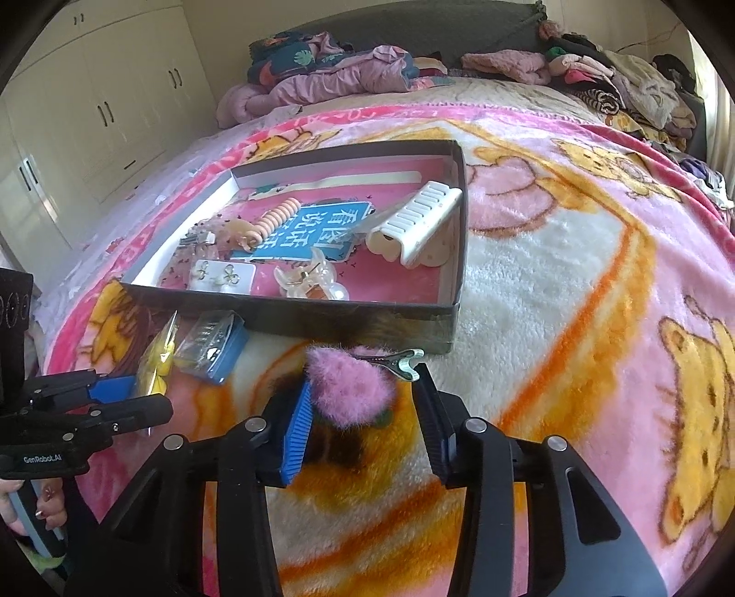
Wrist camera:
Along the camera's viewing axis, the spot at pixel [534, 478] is 2.4 inches out.
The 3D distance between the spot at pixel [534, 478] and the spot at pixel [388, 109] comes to 27.3 inches.
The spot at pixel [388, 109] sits 21.4 inches from the camera.
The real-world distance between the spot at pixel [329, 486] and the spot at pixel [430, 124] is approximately 20.5 inches.
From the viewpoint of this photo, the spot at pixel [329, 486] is 4.4 inches away.
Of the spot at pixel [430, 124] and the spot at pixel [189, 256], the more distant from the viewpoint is the spot at pixel [430, 124].
